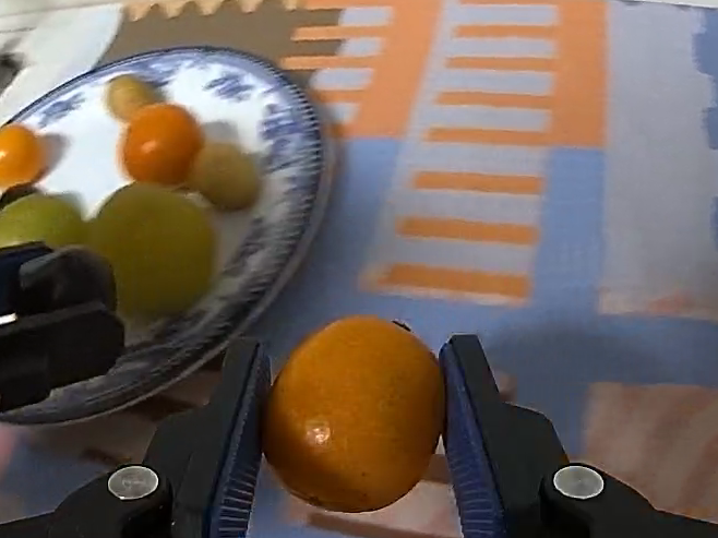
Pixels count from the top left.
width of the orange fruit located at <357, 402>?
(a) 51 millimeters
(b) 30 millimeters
(b)
